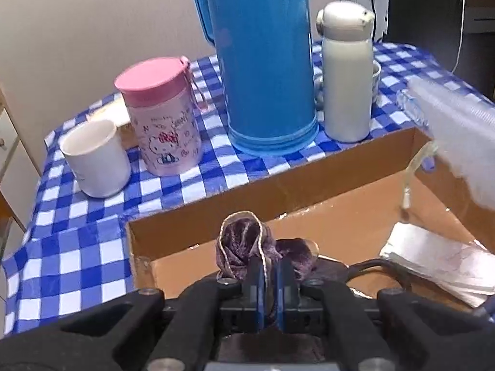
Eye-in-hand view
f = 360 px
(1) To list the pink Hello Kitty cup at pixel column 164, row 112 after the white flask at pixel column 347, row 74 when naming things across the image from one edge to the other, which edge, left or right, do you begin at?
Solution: Right.
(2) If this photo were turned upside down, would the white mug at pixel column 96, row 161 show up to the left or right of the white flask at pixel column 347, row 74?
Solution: Right.
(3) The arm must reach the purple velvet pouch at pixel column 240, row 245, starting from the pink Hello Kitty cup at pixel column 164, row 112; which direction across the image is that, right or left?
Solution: Right.
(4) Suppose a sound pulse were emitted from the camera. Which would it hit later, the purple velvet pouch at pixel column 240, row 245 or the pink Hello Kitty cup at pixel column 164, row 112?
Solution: The pink Hello Kitty cup.
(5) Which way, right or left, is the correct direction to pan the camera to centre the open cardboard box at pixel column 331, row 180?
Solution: Right.
